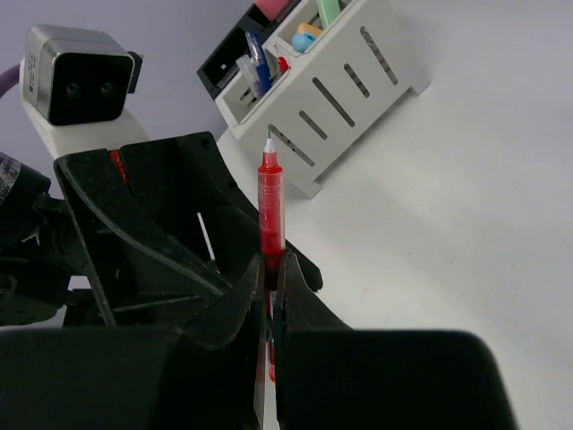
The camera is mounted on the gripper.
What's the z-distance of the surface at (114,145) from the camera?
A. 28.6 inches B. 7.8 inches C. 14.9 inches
B. 7.8 inches

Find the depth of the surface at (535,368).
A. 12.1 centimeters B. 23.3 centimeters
B. 23.3 centimeters

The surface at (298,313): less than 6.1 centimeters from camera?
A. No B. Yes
A. No

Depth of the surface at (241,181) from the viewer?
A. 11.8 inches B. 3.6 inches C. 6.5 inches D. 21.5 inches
D. 21.5 inches

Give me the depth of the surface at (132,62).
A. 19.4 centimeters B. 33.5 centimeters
A. 19.4 centimeters

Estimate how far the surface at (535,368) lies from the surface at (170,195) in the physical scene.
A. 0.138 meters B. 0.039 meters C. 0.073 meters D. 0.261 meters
D. 0.261 meters

